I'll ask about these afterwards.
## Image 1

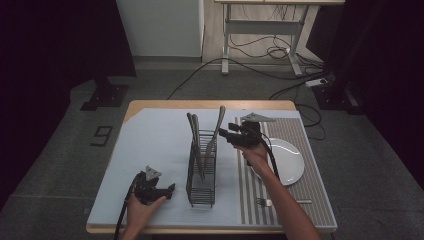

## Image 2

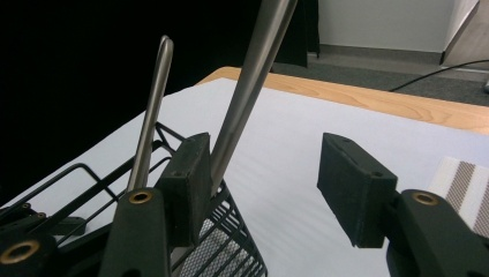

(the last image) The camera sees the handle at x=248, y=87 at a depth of four inches.
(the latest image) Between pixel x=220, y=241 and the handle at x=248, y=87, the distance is seven inches.
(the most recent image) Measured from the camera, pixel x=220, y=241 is nine inches away.
